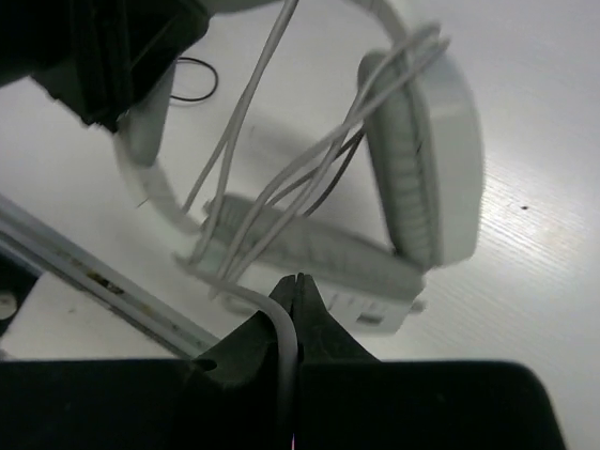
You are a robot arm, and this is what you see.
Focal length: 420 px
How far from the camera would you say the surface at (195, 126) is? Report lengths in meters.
approx. 0.426 m
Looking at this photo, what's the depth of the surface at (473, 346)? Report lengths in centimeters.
approx. 36.2 cm
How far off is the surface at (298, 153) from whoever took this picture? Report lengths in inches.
approx. 16.0 in
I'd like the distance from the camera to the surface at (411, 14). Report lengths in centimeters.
approx. 22.1 cm
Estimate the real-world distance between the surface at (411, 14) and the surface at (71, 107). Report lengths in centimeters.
approx. 17.2 cm
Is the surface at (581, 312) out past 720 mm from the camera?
no
